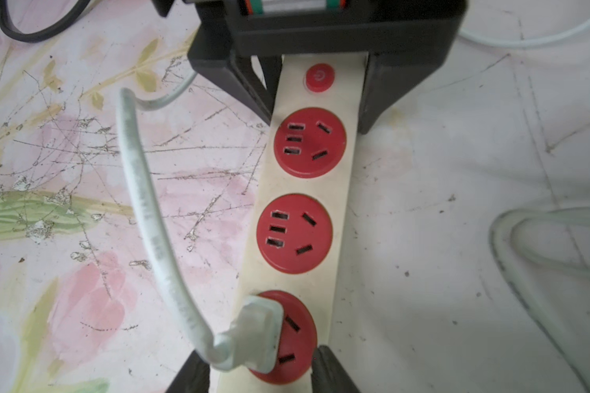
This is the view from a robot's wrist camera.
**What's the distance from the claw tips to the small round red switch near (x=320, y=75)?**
~13.5 centimetres.

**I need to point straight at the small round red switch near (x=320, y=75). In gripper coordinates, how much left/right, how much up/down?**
Right by 3.3 centimetres and up by 8.5 centimetres.

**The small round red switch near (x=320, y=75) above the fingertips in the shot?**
Yes.

